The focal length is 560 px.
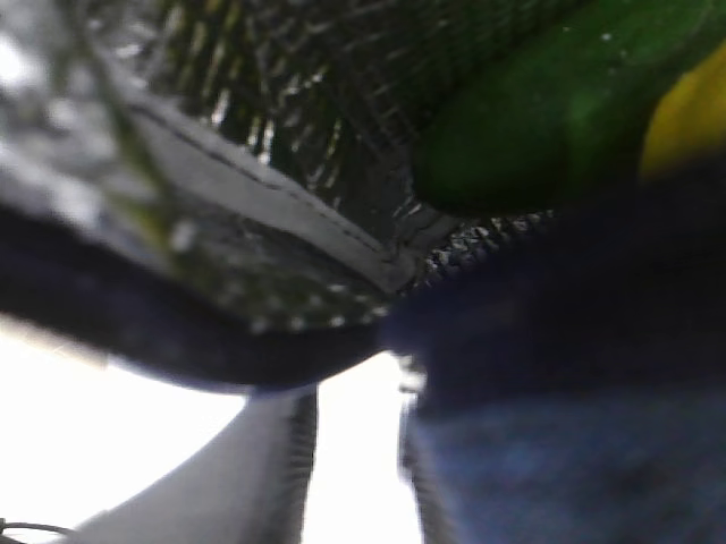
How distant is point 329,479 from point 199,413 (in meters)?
0.06

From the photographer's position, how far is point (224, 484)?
0.220 ft

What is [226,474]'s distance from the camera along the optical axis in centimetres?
7.0

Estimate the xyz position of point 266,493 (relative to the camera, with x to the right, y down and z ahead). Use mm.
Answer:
(-12, 29, 67)

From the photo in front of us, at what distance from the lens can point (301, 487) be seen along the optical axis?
0.10 metres

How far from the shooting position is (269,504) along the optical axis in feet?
0.22

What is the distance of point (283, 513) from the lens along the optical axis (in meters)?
0.08

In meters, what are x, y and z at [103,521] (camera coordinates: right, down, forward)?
(-0.028, 0.029, 0.061)

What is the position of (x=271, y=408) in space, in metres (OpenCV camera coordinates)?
(-0.015, 0.025, 0.089)

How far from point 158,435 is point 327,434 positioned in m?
0.07

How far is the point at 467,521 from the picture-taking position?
2.70 inches

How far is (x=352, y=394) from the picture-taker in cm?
19.1

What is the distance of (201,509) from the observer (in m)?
0.06

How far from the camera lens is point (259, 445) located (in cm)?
7.7

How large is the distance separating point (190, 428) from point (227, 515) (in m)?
0.17

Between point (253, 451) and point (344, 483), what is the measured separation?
4.51 inches
